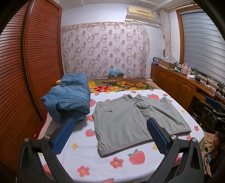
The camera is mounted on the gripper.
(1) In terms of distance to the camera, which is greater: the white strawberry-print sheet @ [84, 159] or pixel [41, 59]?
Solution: Pixel [41, 59].
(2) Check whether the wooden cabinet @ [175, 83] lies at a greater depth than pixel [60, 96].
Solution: Yes.
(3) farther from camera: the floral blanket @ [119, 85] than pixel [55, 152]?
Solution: Yes.
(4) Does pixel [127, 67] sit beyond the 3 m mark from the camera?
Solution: No.
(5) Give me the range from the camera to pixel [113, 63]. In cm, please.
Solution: 205.0 cm.
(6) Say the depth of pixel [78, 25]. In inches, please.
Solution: 59.3 in.
